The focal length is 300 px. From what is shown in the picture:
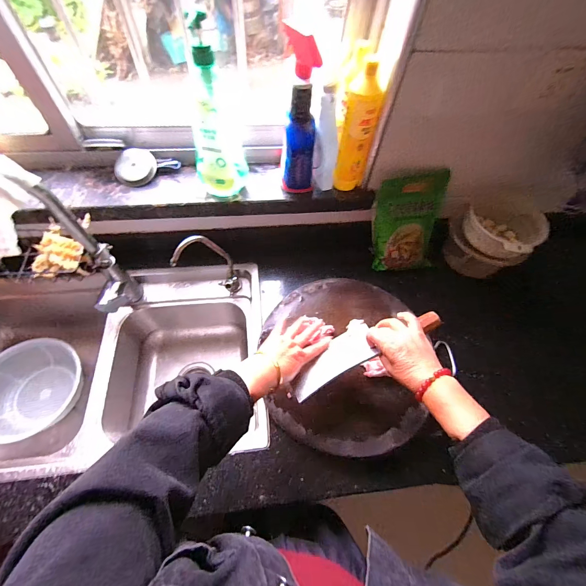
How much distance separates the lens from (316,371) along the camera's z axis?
51.3 centimetres

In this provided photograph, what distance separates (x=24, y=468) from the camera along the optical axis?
52.9cm

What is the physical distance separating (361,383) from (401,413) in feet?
0.295

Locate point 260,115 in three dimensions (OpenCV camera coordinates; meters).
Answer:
(-0.083, -0.454, 0.754)

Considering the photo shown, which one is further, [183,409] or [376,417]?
[376,417]

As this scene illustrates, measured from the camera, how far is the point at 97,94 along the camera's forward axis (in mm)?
719

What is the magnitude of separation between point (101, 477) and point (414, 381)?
37.5cm

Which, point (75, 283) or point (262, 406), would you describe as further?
point (75, 283)

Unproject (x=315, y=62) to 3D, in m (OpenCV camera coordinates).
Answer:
(0.038, -0.384, 0.491)

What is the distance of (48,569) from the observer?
7.43 inches

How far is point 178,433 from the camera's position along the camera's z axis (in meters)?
0.291

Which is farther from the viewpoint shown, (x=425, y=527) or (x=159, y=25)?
(x=425, y=527)

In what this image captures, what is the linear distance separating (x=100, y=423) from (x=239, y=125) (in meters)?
0.758

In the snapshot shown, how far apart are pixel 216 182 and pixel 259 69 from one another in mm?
313

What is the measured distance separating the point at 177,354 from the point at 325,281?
46.5 centimetres

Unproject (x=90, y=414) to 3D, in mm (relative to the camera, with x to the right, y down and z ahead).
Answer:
(-419, 251, 610)

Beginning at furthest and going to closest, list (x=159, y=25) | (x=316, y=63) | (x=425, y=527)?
(x=425, y=527) → (x=159, y=25) → (x=316, y=63)

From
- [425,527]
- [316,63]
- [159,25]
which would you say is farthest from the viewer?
[425,527]

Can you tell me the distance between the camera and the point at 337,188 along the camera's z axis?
2.249 ft

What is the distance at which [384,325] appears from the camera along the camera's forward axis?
0.495 meters

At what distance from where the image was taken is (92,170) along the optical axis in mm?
681

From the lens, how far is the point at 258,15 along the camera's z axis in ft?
2.080

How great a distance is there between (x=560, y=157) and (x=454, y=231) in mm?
232
